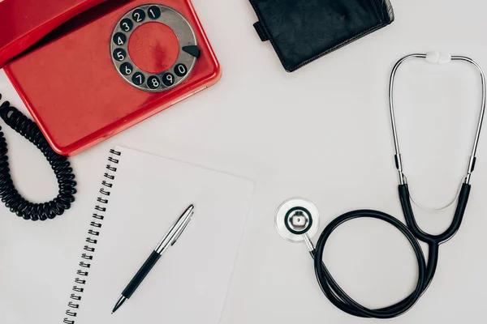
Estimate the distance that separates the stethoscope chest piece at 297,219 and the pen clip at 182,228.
0.119 m
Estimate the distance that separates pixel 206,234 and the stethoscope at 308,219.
0.106 m
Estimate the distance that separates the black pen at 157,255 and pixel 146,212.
0.046 m
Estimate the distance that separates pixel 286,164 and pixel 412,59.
0.172 m
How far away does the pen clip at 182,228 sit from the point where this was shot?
0.739 m
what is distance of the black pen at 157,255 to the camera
0.733 m
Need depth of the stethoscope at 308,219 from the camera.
0.743 m
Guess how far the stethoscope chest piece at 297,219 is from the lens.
0.742 m
